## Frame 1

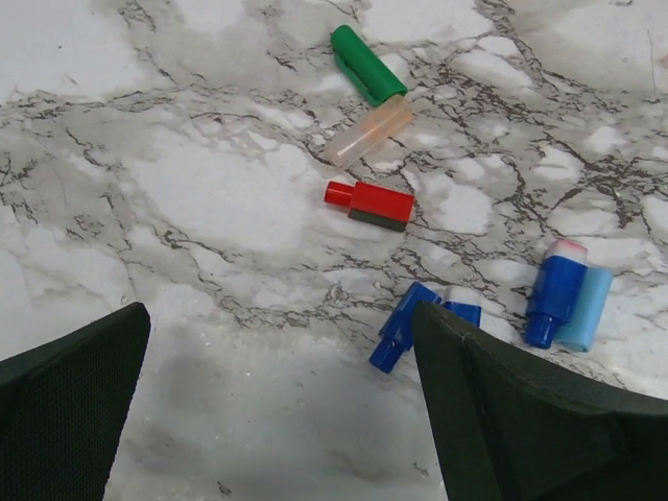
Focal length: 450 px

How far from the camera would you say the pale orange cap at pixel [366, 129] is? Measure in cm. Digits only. 18.5
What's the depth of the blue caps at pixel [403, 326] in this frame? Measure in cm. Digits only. 16.0
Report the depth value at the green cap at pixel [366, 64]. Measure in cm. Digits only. 19.2
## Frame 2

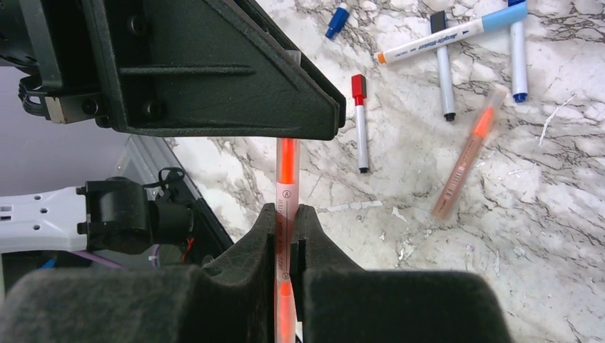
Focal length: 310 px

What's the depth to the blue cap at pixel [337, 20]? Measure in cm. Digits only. 35.4
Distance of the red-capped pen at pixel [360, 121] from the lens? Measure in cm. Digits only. 32.0
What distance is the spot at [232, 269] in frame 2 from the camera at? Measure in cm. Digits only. 7.6
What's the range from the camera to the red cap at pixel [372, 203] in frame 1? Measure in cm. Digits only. 17.4
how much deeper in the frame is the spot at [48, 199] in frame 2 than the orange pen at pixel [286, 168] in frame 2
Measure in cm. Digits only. 21.3
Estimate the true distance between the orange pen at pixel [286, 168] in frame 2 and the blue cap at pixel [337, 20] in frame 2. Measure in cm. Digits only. 29.1
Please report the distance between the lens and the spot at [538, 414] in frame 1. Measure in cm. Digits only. 7.5
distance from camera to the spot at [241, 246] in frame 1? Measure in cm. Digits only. 18.0
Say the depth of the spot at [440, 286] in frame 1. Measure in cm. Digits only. 17.9
